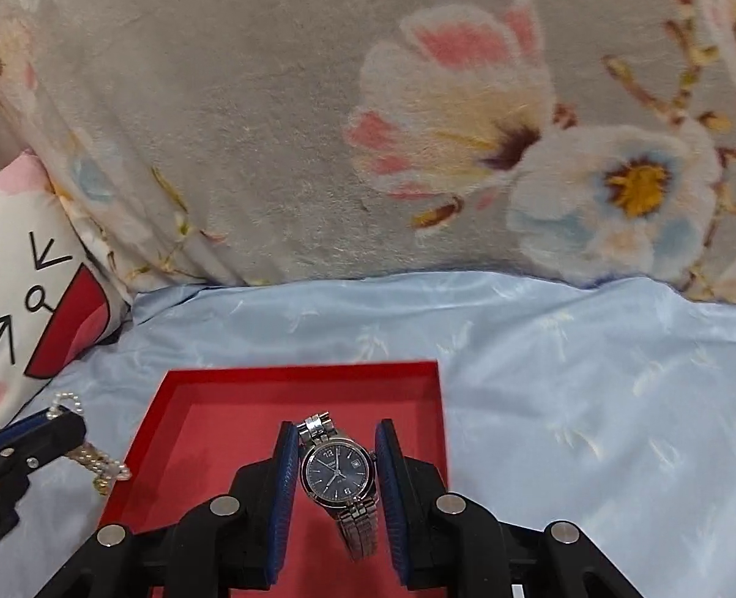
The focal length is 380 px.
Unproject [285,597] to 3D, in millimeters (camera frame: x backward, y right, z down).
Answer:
(-188, -51, 195)

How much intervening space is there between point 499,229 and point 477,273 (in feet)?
0.180

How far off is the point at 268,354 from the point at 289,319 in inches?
2.11

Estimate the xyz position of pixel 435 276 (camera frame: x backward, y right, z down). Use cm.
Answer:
(-39.7, 7.1, -2.5)

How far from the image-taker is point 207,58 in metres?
0.264

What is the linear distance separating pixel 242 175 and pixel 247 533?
0.357 metres

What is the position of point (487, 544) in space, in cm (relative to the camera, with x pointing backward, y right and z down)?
(-5.8, 2.4, 4.5)

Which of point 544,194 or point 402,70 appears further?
point 544,194

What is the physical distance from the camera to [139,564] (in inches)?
2.02

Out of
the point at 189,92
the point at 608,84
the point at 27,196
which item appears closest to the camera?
the point at 608,84

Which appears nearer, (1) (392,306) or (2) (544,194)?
(2) (544,194)

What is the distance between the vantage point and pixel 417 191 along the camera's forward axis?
340 mm

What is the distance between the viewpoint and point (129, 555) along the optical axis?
0.162ft

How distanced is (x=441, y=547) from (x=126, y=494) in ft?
0.903

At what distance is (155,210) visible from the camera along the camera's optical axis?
0.410 metres

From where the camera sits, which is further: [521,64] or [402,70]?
[402,70]

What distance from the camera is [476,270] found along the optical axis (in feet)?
1.260

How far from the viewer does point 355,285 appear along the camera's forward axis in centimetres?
41.1

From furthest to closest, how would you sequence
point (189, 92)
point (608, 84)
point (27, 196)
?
point (27, 196), point (189, 92), point (608, 84)

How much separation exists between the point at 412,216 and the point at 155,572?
348mm

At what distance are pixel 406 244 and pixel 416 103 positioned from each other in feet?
0.506

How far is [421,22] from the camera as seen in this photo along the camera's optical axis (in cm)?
22.2

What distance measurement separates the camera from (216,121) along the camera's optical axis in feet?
1.030
